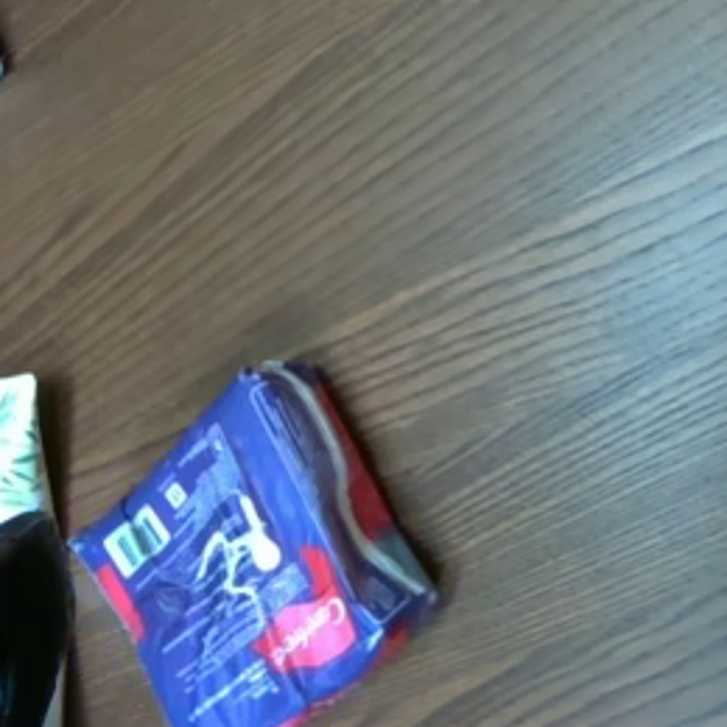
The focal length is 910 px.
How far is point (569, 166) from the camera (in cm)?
38.7
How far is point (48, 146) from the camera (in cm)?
48.4
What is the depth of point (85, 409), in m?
0.468
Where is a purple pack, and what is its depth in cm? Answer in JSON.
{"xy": [258, 571], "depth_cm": 35.8}
